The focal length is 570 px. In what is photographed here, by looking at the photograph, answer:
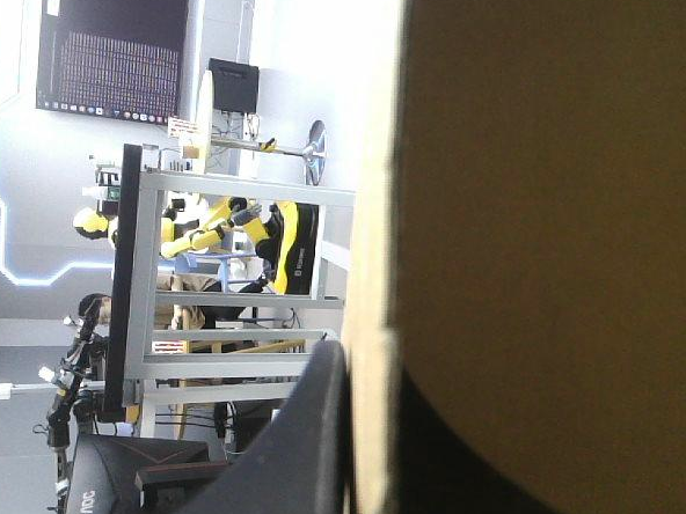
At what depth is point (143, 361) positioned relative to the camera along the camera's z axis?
119.6cm

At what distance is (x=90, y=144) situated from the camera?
401.9cm

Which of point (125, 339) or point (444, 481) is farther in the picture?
point (125, 339)

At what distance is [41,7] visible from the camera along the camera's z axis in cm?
380.4

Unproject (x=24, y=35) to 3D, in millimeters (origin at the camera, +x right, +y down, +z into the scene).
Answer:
(-2110, -1478, 3805)

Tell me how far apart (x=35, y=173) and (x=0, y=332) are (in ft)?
3.706

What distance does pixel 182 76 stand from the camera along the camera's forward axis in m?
4.132

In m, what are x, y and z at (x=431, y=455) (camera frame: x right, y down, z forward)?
(0.012, 0.026, 0.076)

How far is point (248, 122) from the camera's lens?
402.7cm

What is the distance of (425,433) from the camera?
0.082 metres

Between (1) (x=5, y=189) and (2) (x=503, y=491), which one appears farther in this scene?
(1) (x=5, y=189)

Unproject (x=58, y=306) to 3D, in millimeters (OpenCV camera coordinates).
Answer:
(-2008, 345, 4124)

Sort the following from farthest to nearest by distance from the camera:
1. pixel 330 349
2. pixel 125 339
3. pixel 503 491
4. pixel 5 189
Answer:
pixel 5 189 > pixel 125 339 > pixel 330 349 > pixel 503 491

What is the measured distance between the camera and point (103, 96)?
4.000m

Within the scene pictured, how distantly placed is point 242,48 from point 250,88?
405mm

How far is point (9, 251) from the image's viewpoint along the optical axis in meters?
3.983

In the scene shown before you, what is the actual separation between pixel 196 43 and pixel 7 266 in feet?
6.689

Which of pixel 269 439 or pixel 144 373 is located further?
pixel 144 373

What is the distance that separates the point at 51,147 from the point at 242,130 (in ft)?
4.247

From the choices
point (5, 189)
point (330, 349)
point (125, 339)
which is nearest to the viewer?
point (330, 349)

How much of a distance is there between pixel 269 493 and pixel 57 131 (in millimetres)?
4436

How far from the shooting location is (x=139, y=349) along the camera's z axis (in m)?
1.191
